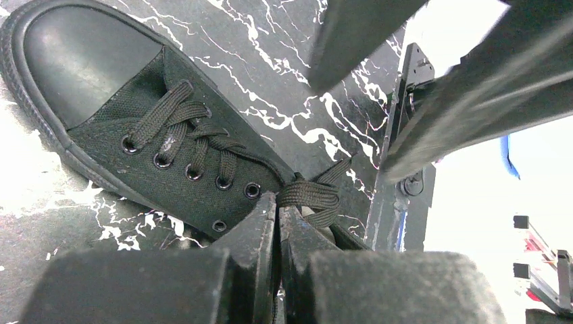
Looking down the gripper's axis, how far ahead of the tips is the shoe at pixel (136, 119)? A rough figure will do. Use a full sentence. Only counting the approach direction, the shoe at pixel (136, 119) is forward of the fingertip plane by 2cm.
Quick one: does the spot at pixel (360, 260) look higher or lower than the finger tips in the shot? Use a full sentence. The spot at pixel (360, 260) is lower in the shot.
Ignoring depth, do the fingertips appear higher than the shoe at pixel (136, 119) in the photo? No.
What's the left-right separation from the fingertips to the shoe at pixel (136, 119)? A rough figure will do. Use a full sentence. In the left-right direction, the shoe at pixel (136, 119) is displaced from the claw by 6cm left.
